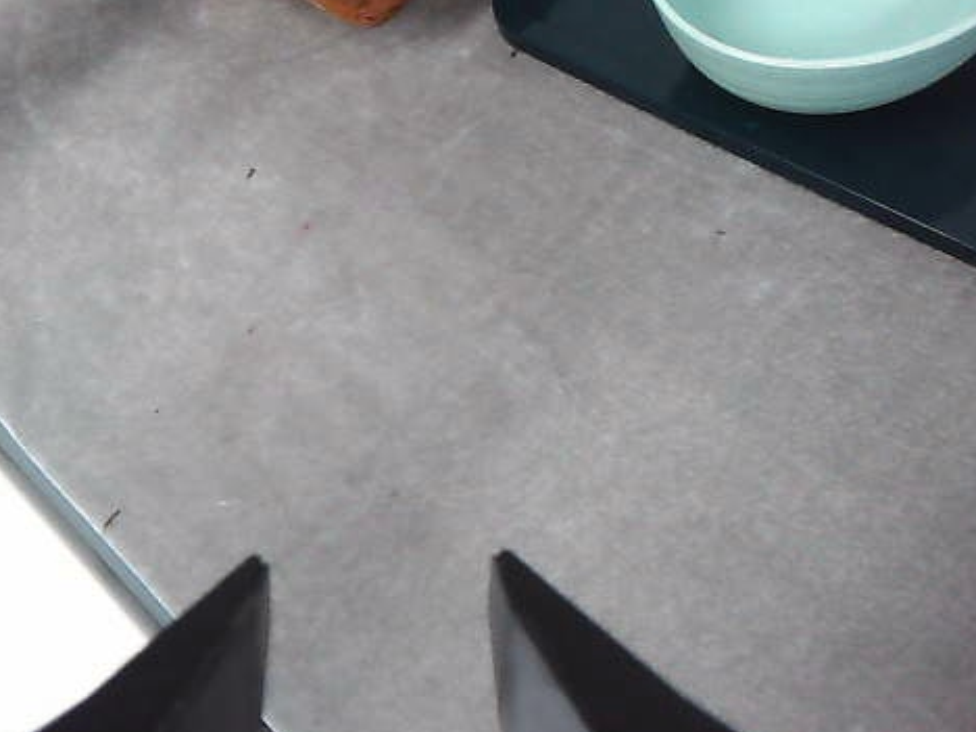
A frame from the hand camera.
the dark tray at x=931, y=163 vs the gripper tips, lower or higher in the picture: Higher.
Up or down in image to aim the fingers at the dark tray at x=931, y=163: Up.
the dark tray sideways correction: Right: 17.8cm.
